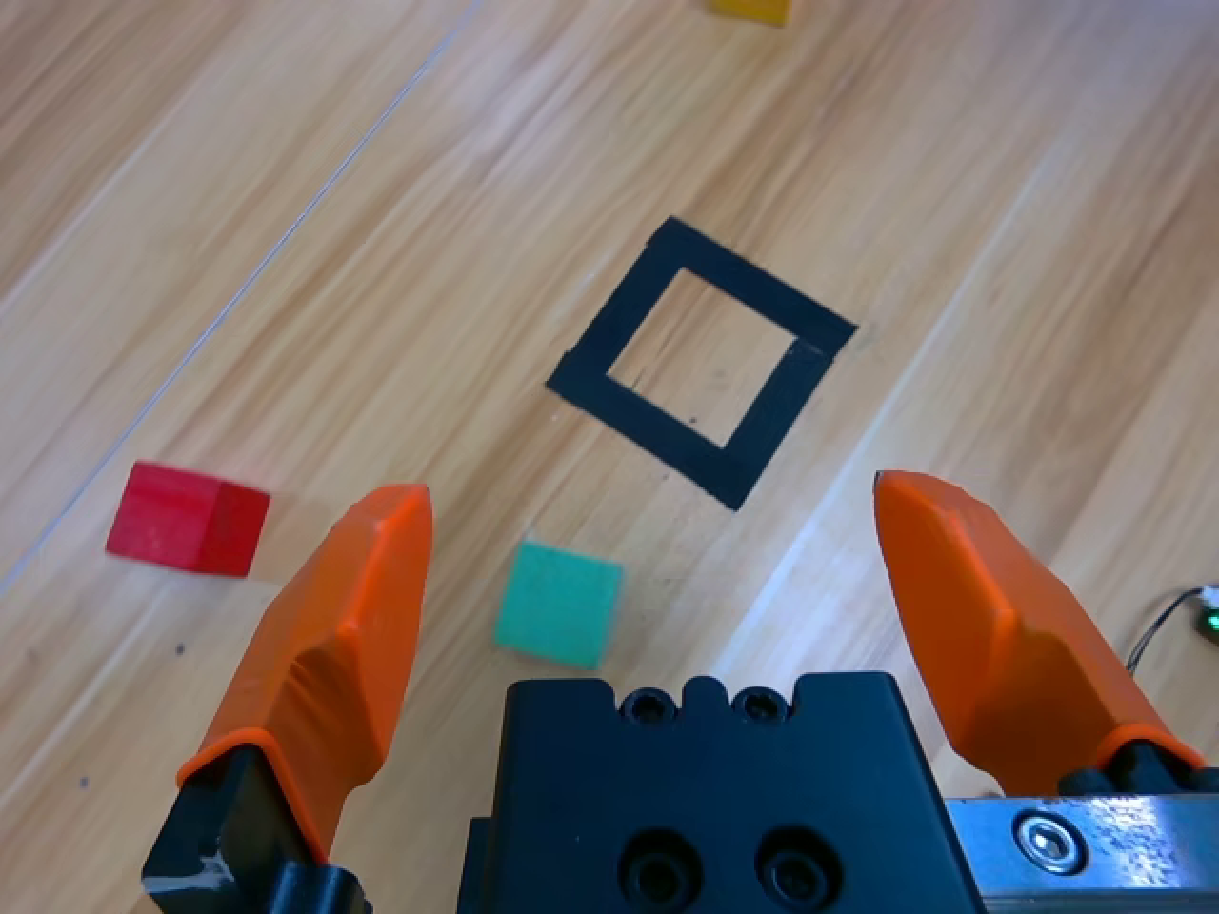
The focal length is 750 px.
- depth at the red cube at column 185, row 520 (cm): 29.9
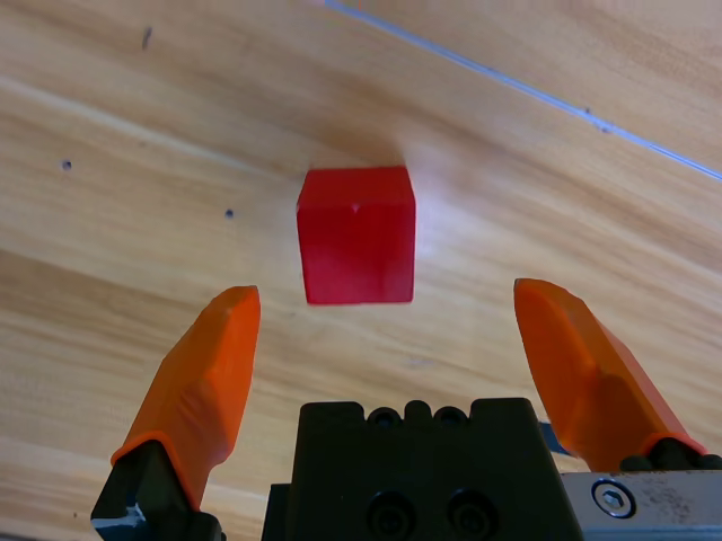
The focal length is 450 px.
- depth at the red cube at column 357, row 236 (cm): 15.0
